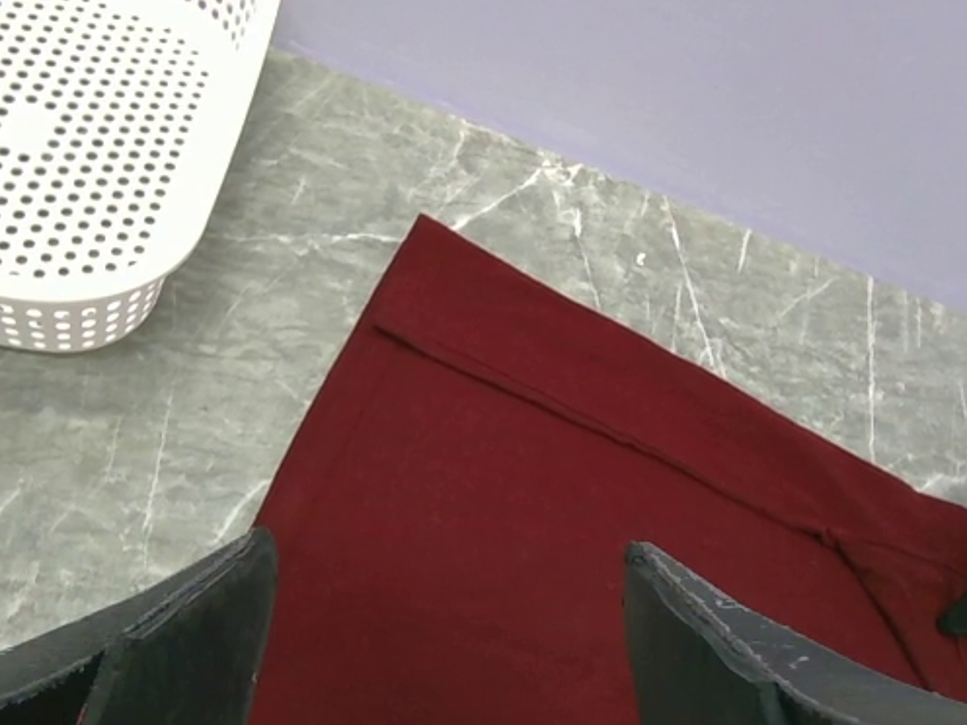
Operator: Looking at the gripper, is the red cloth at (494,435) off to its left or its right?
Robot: right
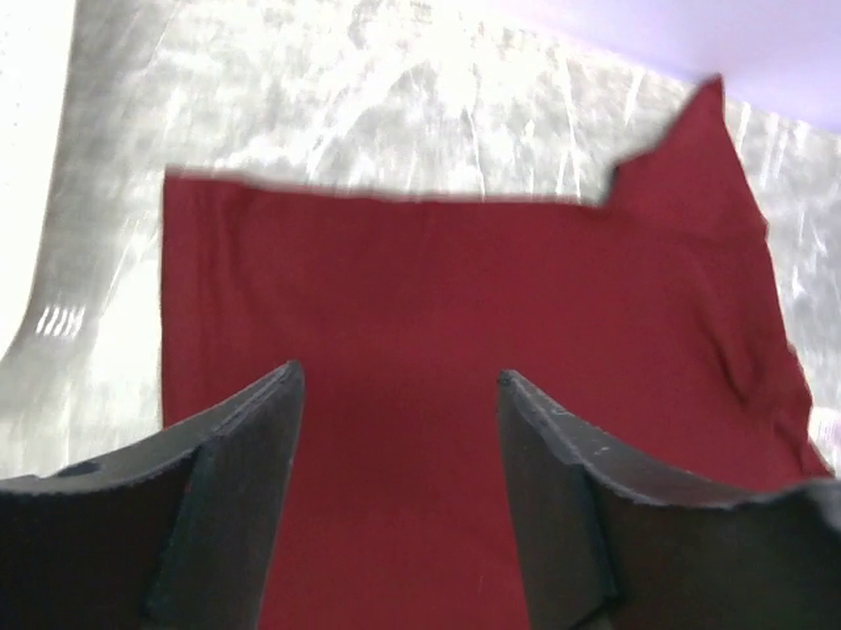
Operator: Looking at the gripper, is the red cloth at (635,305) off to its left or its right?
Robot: right
